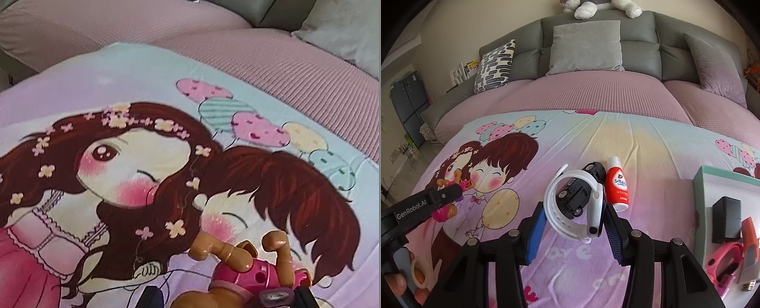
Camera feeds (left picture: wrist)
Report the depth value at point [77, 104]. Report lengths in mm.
262 millimetres.
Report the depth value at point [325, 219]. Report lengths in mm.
209 millimetres.
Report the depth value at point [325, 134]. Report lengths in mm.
322 millimetres.
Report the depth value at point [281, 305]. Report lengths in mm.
93 millimetres.
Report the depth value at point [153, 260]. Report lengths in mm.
165 millimetres.
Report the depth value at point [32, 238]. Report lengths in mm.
160 millimetres.
